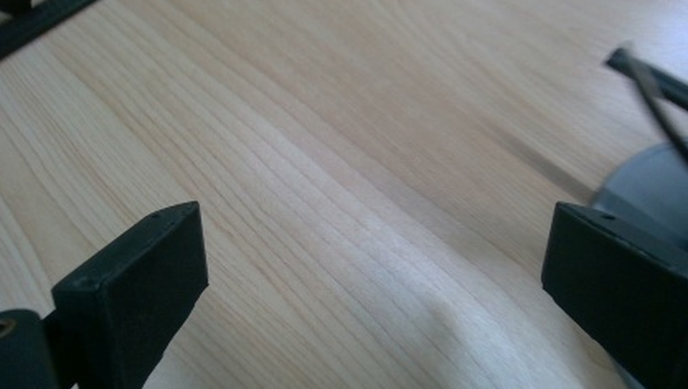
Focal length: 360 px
Estimate how far the surface at <495, 188> lies from the surface at <228, 116> in the physical scene. [millimetres]
Answer: 141 mm
Please verify whether the lens is less than 30 mm from the surface at <647, 351>. Answer yes or no.
Answer: no
Find the distance between the surface at <200, 81> and the camera. [millimetres]
Answer: 202 mm
How much depth separates the surface at <273, 259> from the surface at <228, 116>, in millimetres?
Answer: 34 mm
From where the camera stands, is the surface at <495, 188> or the surface at <84, 106> closer?
Answer: the surface at <495, 188>
distance from camera to the surface at <558, 104>, in millimetres?
Answer: 191 mm
